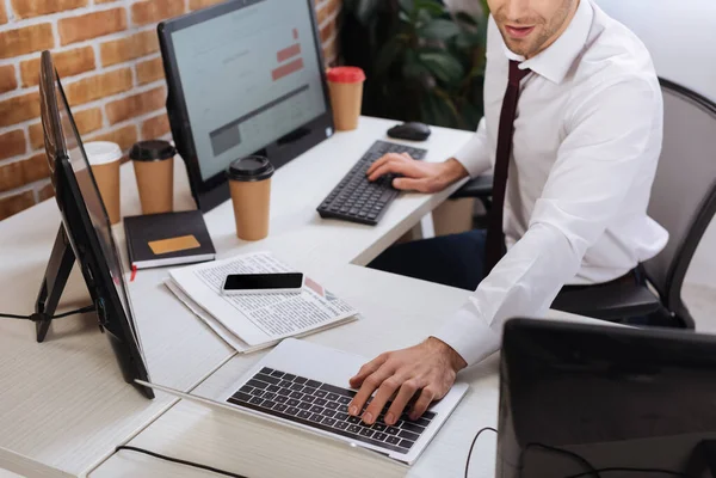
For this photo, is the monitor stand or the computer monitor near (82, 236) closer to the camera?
the computer monitor
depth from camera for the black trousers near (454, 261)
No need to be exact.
2.3 metres
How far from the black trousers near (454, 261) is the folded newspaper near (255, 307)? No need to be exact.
0.6 metres
